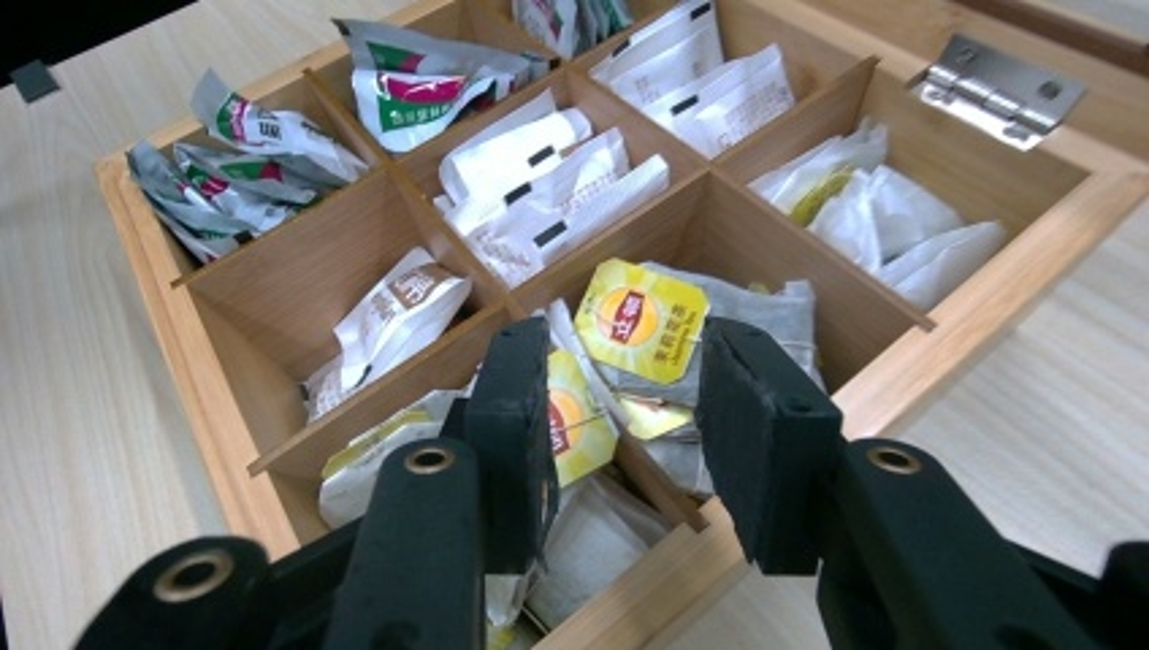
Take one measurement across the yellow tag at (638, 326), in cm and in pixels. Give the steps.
Physical size ≈ 2.6 cm
Opposite edges: (623, 367), (657, 275)
Size in the image = √((657 - 623)² + (367 - 275)²) = 98 px
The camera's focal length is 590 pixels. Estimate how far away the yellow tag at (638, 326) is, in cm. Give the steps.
Depth = focal length · physical size / size in the image = 590 · 2.6 / 98 = 15.7 cm
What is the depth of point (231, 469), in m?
0.134
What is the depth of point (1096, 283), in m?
0.216
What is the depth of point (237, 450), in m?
0.137
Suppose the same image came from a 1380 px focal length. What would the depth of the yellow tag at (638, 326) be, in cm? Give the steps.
Depth = focal length · physical size / size in the image = 1380 · 2.6 / 98 = 36.6 cm
